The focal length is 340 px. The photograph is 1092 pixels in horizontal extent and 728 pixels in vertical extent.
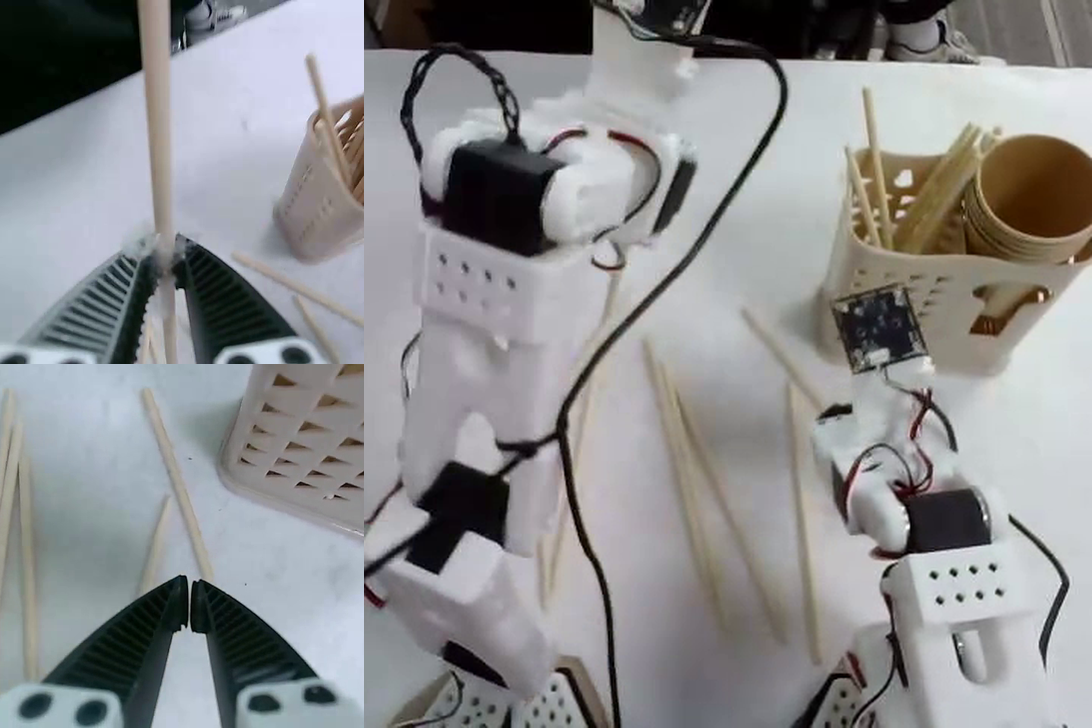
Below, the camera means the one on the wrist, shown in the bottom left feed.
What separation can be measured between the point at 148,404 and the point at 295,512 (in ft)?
0.383

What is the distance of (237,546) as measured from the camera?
0.202 meters

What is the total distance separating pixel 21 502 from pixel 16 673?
9.2cm

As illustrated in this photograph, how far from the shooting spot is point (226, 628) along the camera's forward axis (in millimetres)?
104

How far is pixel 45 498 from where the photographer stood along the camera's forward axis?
0.205 meters

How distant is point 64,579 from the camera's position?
194 mm

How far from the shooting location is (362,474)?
0.487 feet

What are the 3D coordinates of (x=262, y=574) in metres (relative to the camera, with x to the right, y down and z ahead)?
(0.047, 0.017, 0.198)

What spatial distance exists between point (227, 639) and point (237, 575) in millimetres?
101

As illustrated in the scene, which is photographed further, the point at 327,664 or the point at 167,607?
the point at 327,664

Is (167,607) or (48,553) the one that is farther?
(48,553)

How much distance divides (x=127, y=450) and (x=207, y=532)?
7.1cm

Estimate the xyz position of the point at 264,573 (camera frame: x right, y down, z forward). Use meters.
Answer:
(0.049, 0.016, 0.198)

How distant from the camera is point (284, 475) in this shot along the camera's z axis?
0.565ft

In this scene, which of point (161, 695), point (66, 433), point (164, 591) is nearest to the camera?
point (164, 591)

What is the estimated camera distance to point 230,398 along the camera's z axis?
8.92 inches

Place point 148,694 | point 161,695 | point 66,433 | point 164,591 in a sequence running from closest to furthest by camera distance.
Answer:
1. point 148,694
2. point 164,591
3. point 161,695
4. point 66,433

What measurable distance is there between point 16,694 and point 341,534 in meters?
0.189

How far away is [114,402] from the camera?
223 millimetres

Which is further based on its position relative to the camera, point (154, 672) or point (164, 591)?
point (164, 591)

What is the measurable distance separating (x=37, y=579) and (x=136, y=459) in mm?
90

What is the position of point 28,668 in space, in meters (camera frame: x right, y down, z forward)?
(-0.078, 0.063, 0.183)

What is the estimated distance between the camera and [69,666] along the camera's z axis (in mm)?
90
